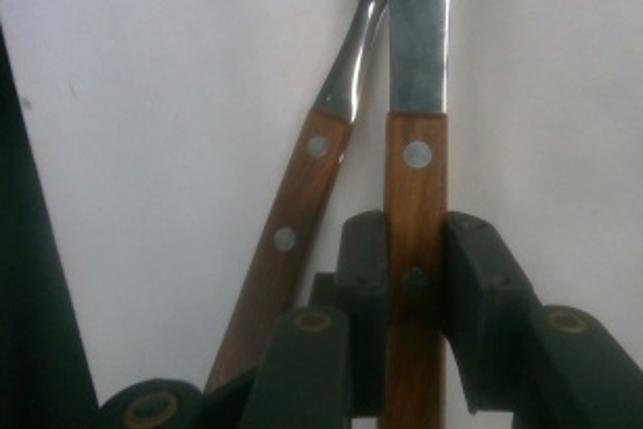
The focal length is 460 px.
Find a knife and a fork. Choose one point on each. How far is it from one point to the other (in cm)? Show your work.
Knife: at (417, 208), depth ≈ 8.5 cm
Fork: at (292, 212), depth ≈ 12.9 cm
Gap across the image ≈ 3.1 cm
Depth gap = 12.9 - 8.5 = 4.4 cm
Straight-line distance = sqrt(gap across the image^2 + depth gap^2) = sqrt(3.1^2 + 4.4^2) = 5.4 cm
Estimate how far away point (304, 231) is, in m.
0.130
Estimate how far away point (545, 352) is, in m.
0.061
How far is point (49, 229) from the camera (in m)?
0.133
